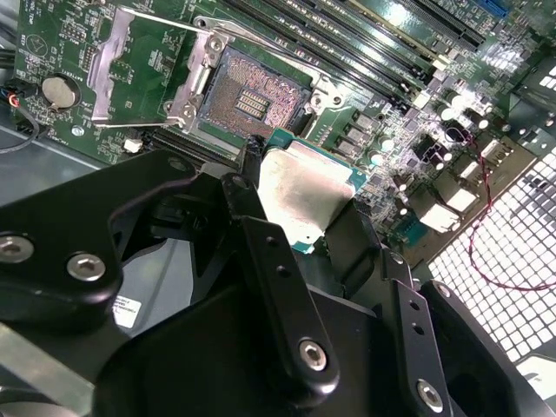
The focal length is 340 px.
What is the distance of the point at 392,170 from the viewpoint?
0.251 m

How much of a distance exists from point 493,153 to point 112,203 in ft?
0.769

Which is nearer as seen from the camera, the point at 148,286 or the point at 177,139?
the point at 148,286

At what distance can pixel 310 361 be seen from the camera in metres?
0.063

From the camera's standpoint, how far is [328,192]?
149 millimetres

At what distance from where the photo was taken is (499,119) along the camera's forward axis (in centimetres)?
22.4

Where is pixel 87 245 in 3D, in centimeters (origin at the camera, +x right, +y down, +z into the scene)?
(-3.7, 0.8, 6.7)

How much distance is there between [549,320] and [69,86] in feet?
0.978

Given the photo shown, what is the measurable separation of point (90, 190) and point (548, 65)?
0.252m

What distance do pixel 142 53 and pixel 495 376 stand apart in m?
0.230

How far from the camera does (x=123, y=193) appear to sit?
3.34 inches

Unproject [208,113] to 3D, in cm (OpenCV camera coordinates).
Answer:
(-4.5, -6.2, 22.7)

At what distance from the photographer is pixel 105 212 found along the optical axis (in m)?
0.077

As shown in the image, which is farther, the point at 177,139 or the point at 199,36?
the point at 177,139

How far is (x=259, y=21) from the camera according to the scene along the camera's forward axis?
0.196 meters

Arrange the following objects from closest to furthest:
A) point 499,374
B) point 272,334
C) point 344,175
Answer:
1. point 272,334
2. point 499,374
3. point 344,175

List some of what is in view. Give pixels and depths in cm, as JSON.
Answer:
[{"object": "cover", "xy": [107, 78], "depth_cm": 16.5}]

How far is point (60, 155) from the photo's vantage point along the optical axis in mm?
238
